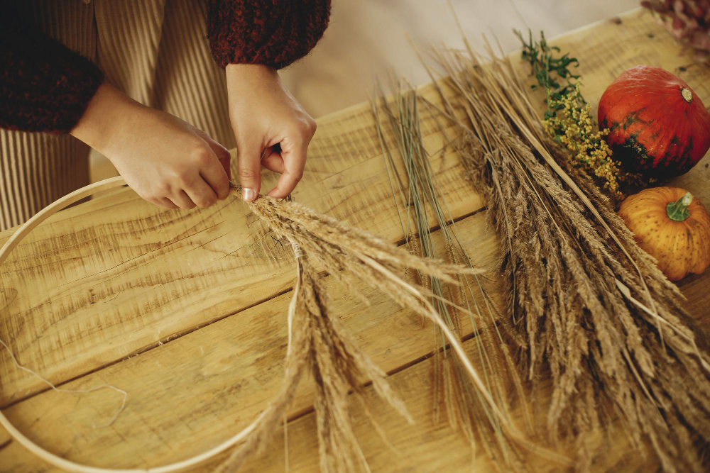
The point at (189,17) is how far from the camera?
27.5in
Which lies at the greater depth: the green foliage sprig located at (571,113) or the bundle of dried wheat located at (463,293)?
the green foliage sprig
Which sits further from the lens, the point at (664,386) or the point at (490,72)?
the point at (490,72)
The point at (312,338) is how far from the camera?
18.1in
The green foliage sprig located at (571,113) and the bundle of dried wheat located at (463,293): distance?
11.3in
